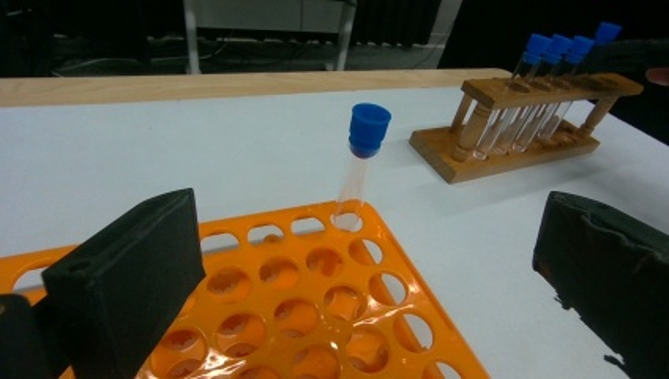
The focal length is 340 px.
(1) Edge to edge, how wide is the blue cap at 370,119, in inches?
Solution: ~0.6 in.
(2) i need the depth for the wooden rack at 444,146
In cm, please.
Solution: ~33.3 cm.
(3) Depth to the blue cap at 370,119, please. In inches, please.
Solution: ~5.5 in.
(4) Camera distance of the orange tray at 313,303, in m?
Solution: ~0.148 m.
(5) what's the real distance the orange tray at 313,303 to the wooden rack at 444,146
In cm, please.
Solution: ~23.7 cm.
